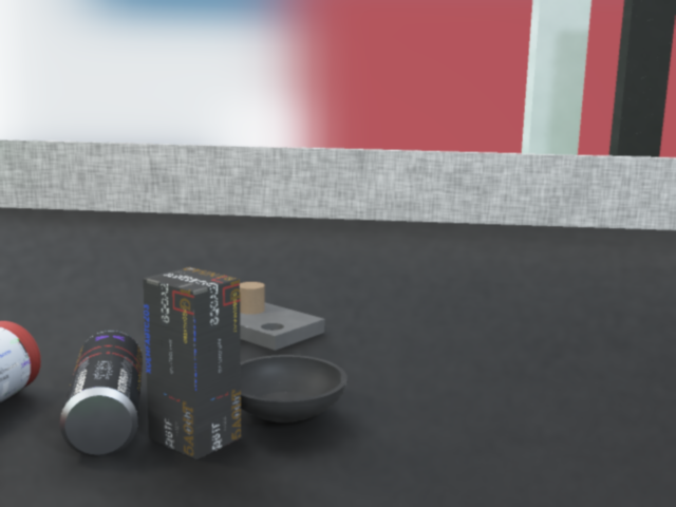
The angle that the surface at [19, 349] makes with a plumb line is 31°.
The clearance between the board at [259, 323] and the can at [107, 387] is 14.6 cm.
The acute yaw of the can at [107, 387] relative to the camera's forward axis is 13°.
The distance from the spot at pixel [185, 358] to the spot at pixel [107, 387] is 6.0 cm.
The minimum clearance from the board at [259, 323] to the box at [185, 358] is 17.2 cm.
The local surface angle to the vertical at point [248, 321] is 88°.
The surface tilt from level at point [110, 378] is 17°.
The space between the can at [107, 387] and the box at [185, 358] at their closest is 0.6 cm.
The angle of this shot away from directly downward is 77°.
